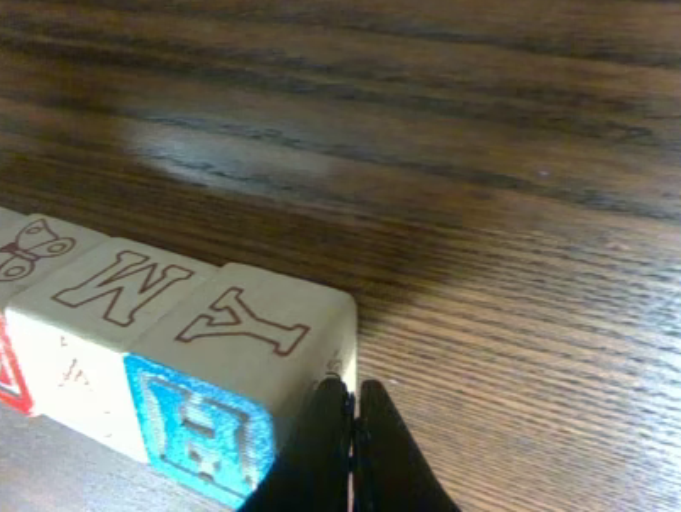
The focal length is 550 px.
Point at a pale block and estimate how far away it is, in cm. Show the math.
Location: (80, 316)
Opposite edges: (62, 423), (129, 241)
Size in pixels = sqrt((129 - 62)^2 + (423 - 241)^2) = 194 px
Actual size ≈ 3.9 cm
Depth = focal length * actual size / size in pixels = 550 * 3.9 / 194 = 11.1 cm
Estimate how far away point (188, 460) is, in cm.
9.5
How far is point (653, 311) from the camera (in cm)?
8.2
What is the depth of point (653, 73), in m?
0.069
